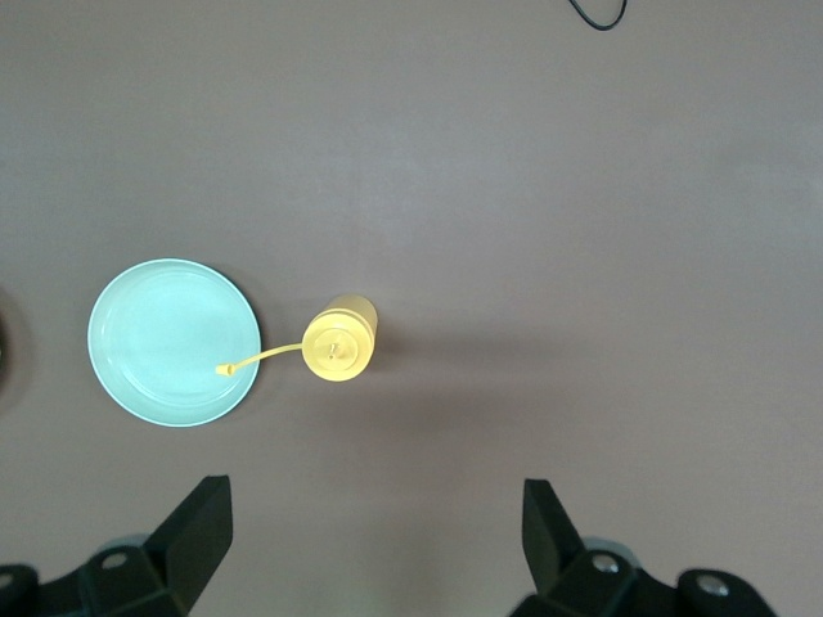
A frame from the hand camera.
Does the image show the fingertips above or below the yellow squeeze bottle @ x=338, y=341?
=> below
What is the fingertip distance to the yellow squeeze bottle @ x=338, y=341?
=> 27.3 centimeters
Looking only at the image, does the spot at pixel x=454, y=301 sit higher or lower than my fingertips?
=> higher
